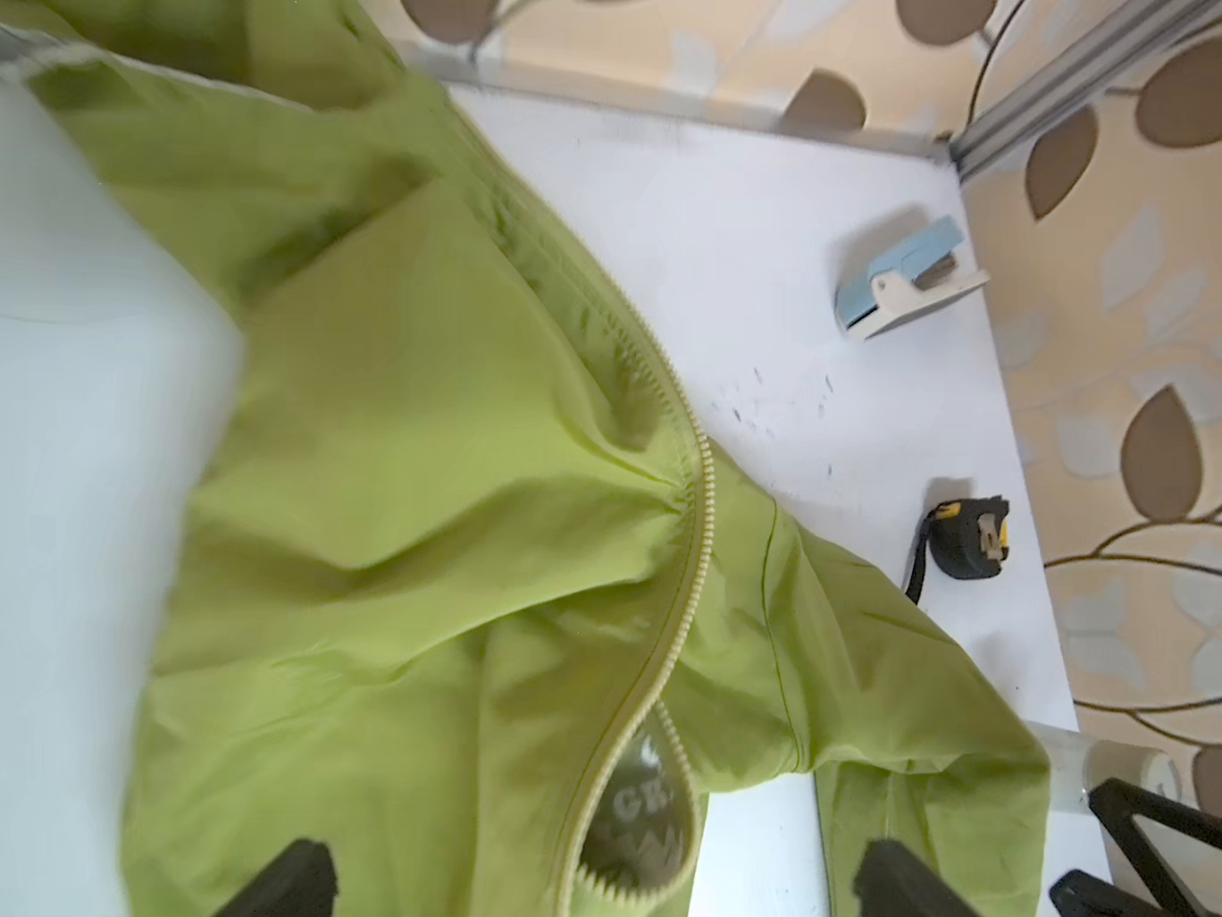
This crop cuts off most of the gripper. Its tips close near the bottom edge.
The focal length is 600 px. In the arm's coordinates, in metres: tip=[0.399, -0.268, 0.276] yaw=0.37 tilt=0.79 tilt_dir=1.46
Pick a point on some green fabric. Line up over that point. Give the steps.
Green fabric: at (454, 523)
Spot straight below the gripper: (402, 748)
Error right in the picture ≈ 0.005 m
Error up in the picture ≈ 0.088 m
Picture right, in the arm's axes = (cos(yaw), sin(yaw)) = (cos(0.37), sin(0.37)) = (0.932, 0.362)
Picture up, in the arm's axes = (-sin(yaw), cos(yaw)) = (-0.362, 0.932)
Move = error right × picture right + error up × picture up = 0.005 × (0.932, 0.362) + 0.088 × (-0.362, 0.932) = (-0.027, 0.084) m
Goal = tip + move = (0.399, -0.268) + (-0.027, 0.084) = (0.372, -0.184) m
Distance to move = √((-0.027)² + 0.084²) = 0.088 m
Lined up before moving (within 0.02 m)? 0.088 ≥ 0.02, so no
